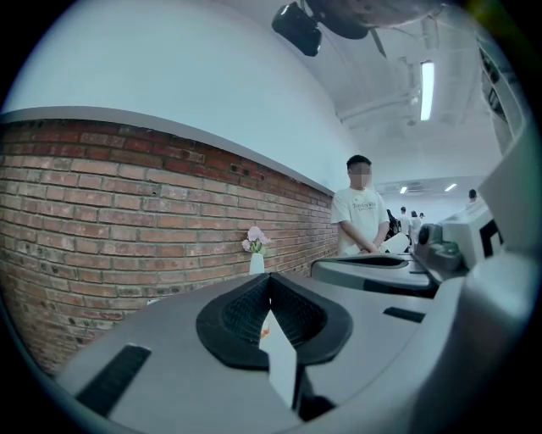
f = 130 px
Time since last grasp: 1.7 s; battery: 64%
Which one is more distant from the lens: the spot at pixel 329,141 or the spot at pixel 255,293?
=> the spot at pixel 329,141
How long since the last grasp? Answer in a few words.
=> 1.7 seconds
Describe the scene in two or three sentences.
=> A wide-angle view shows a grey surface with a black-rimmed opening, next to a wall that is brick below and white above. A pinkish-purple flower in a white vase stands near the wall, and a person in a white T-shirt stands beyond it. More people are in the background of the bright room, under ceiling lights.
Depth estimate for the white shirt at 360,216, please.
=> 0.881 m
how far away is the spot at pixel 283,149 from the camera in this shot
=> 0.673 m
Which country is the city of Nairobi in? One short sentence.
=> Nairobi is in Kenya.
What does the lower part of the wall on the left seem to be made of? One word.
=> Brick
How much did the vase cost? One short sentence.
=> I can't tell the vase's price from the photo.
